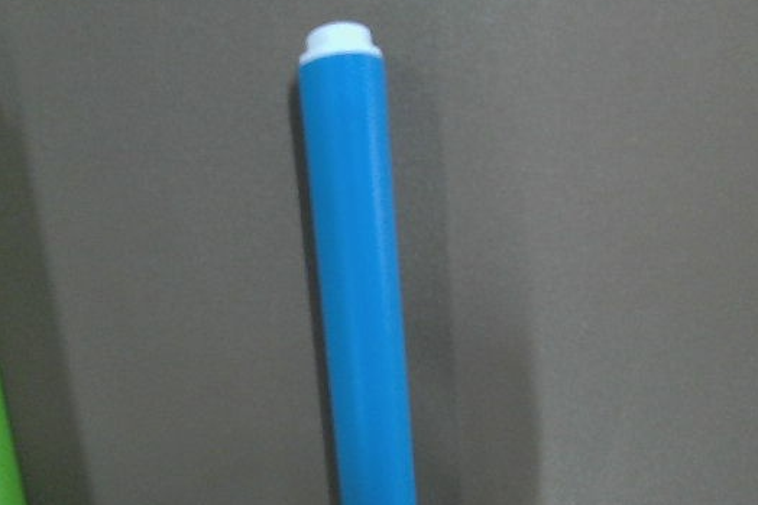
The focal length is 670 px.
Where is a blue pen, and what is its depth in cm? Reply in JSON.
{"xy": [343, 93], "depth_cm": 11.8}
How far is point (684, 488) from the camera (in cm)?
15.3
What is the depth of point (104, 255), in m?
0.133
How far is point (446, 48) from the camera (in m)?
0.132
